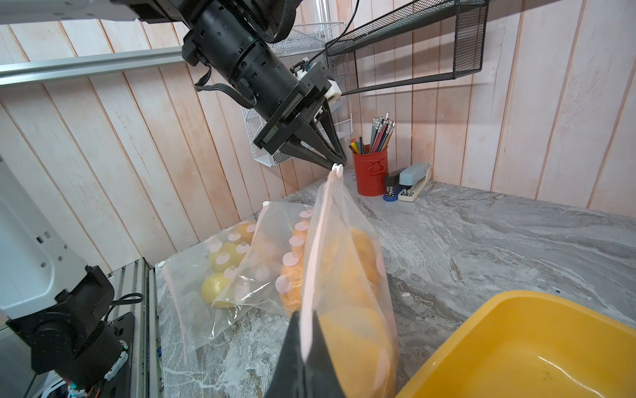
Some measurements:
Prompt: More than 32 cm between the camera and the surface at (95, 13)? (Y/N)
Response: N

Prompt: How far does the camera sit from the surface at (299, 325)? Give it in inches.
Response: about 3.2 in

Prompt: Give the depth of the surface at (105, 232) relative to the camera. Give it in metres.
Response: about 0.562 m

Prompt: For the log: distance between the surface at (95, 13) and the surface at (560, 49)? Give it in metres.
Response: about 0.673 m

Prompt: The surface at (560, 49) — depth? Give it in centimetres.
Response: about 39.1 cm

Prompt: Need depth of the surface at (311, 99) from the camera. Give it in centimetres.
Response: about 23.7 cm

